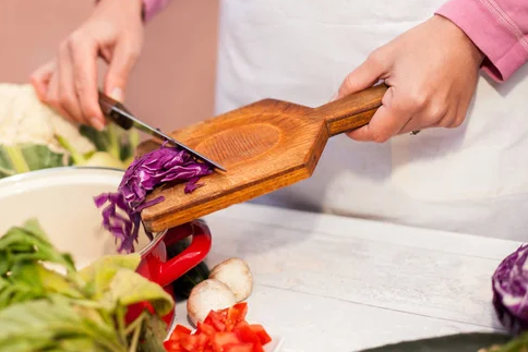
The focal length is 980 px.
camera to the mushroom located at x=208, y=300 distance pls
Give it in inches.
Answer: The depth is 31.9 in.
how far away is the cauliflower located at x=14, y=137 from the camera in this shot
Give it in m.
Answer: 1.051 m from the camera.
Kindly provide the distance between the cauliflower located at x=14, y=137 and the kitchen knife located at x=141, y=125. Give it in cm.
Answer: Somewhere around 18.0 cm.
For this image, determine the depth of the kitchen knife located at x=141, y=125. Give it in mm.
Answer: Its depth is about 941 mm.
